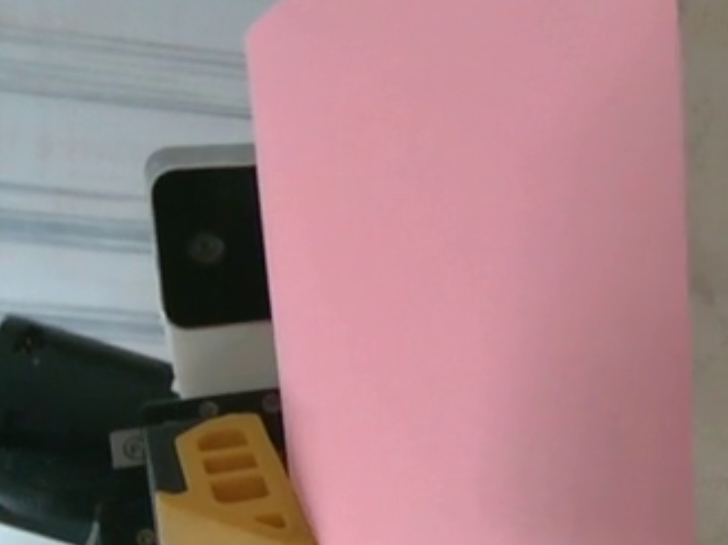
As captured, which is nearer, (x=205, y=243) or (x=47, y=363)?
(x=205, y=243)

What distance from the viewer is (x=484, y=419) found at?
0.367 feet

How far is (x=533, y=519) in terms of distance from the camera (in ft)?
0.344

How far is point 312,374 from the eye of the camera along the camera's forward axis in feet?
0.506

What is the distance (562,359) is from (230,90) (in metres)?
0.657

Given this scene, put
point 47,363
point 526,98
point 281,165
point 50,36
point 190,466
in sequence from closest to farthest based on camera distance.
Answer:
1. point 526,98
2. point 281,165
3. point 190,466
4. point 47,363
5. point 50,36

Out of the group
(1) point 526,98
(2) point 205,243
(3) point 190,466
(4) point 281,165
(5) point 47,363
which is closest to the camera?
(1) point 526,98

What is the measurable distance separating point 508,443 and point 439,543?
0.024m

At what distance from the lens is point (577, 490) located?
98mm

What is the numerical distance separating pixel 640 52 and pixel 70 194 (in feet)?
2.270

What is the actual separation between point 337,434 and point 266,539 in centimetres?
2.4

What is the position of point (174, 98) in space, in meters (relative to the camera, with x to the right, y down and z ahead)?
(-0.145, -0.134, 0.724)

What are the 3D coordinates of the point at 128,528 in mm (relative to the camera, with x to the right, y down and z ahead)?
(-57, 63, 219)

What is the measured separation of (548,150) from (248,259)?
137mm

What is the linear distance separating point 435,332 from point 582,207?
1.29 inches

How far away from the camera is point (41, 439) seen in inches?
11.43

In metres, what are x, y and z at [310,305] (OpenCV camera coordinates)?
(-0.009, 0.006, 0.151)

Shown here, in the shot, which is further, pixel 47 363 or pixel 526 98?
pixel 47 363

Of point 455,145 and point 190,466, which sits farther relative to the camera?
point 190,466

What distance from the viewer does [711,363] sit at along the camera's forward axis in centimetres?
53.9

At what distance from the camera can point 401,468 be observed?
0.427 ft

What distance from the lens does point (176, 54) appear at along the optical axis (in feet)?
2.360

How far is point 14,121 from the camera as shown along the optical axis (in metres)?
0.718
